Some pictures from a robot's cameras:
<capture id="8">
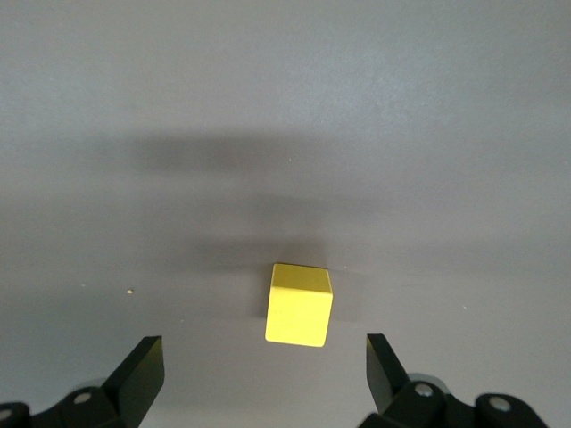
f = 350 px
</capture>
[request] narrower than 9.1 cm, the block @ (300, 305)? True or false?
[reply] true
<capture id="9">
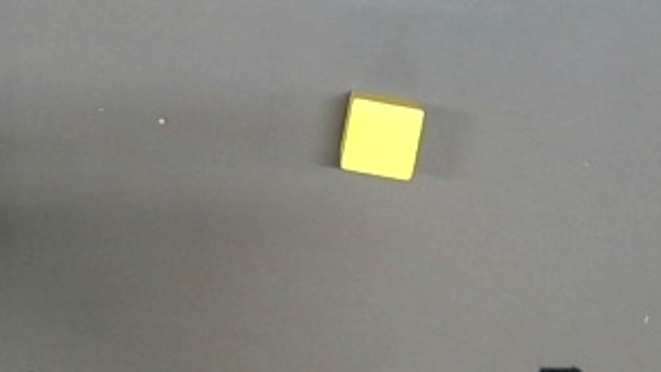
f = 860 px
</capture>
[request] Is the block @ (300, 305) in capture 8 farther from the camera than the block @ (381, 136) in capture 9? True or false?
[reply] false
